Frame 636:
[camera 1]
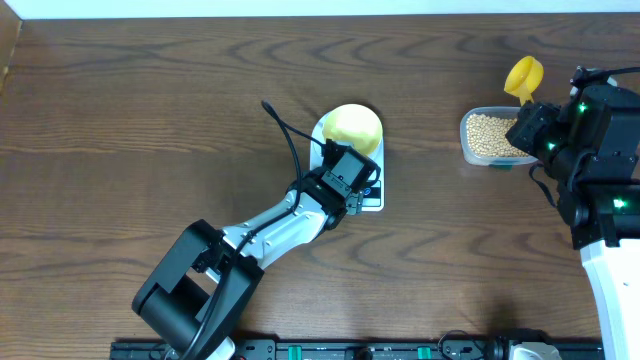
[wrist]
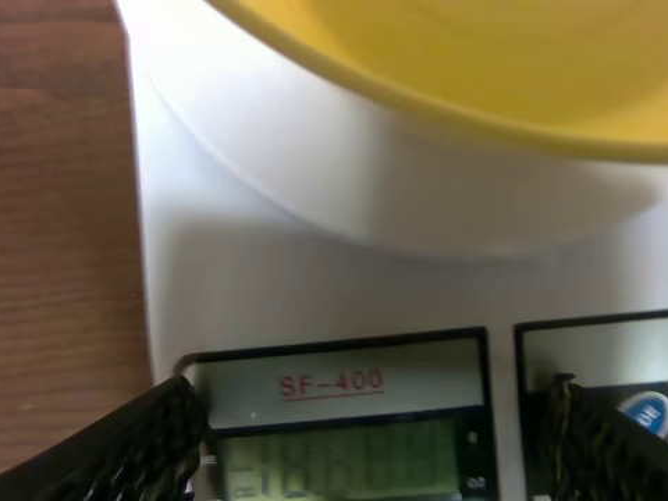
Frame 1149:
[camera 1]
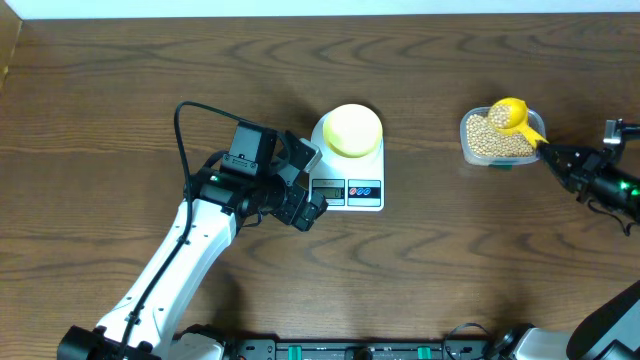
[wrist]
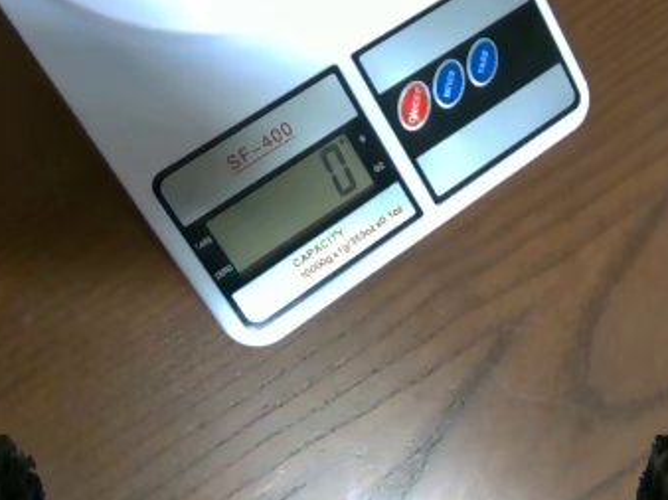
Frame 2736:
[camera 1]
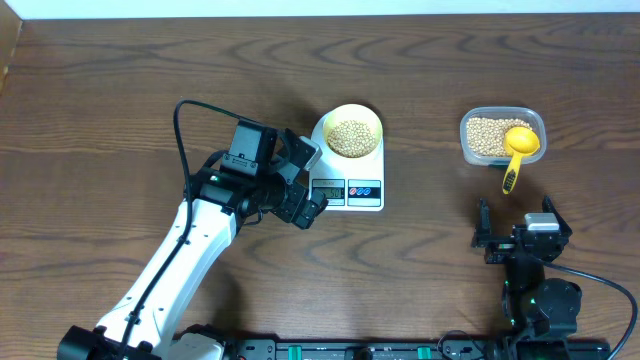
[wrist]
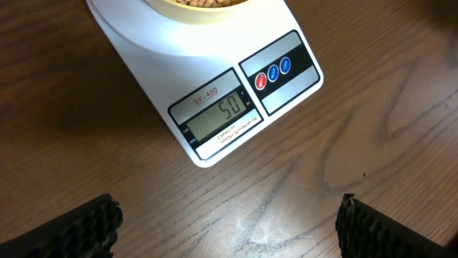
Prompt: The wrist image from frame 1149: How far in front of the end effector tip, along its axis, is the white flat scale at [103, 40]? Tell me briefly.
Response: Approximately 119 millimetres.

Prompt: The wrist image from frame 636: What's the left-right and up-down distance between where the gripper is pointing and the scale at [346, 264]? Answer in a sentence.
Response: Move 5 millimetres left and 27 millimetres up to align with the scale at [346, 264].

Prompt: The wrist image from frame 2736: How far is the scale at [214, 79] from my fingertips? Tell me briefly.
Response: Roughly 125 millimetres.

